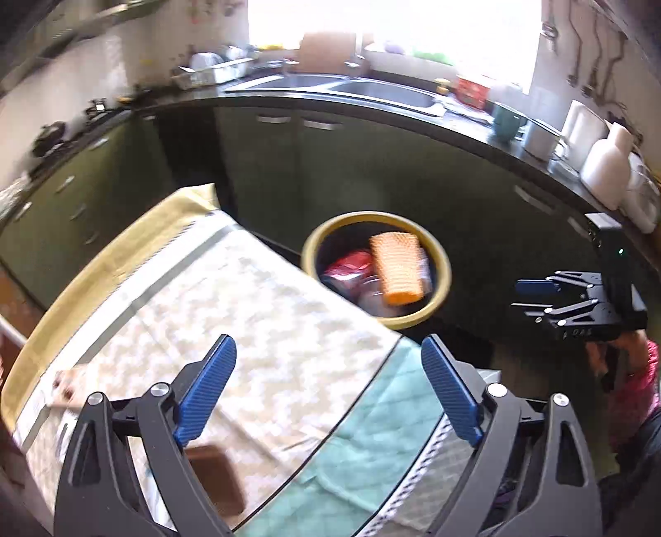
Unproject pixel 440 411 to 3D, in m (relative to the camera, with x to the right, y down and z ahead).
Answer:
(0.110, 0.138, 0.204)

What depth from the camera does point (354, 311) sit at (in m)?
0.278

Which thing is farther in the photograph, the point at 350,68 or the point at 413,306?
the point at 350,68

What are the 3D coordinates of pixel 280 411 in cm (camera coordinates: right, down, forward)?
(-4.4, 13.0, 20.7)

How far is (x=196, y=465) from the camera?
16.2 cm

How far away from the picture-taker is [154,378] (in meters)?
0.213

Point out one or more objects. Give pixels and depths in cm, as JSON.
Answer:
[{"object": "orange waffle-textured packet", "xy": [399, 266], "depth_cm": 37.7}, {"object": "green quilted mat", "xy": [372, 434], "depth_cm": 19.4}, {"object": "patterned cloth", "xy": [231, 306], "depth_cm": 27.7}, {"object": "red wrapper", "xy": [351, 262], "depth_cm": 45.1}, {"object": "sink", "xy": [380, 92], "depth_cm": 81.1}]

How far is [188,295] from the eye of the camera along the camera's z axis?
0.283 m

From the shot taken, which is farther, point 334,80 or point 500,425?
point 334,80

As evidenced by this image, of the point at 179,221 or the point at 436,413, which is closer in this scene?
the point at 436,413

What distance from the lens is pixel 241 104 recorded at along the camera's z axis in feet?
2.294

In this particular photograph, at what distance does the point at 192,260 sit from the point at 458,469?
15.99 inches

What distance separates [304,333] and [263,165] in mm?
798

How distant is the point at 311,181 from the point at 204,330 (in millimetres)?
679

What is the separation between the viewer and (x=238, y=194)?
1085 millimetres

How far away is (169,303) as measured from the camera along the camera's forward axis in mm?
274

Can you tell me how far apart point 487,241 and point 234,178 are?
1009mm

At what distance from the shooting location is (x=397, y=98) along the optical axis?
0.791 meters
